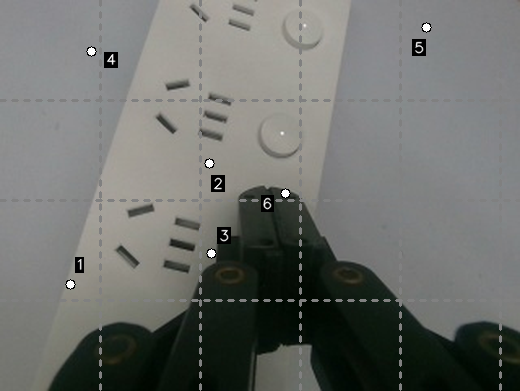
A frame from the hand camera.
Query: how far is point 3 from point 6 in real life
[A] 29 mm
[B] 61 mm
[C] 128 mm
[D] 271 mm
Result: [A]
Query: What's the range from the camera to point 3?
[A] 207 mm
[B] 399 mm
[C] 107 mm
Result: [C]
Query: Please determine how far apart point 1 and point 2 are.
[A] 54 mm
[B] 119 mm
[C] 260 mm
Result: [A]
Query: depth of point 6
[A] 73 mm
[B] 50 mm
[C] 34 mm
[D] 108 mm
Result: [D]
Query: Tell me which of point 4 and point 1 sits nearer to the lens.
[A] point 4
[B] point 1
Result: [B]
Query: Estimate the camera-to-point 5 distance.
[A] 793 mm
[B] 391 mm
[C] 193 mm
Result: [C]
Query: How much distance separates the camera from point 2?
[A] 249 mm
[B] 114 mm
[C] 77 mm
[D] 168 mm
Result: [B]
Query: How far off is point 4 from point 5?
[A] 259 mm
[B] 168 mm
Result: [B]
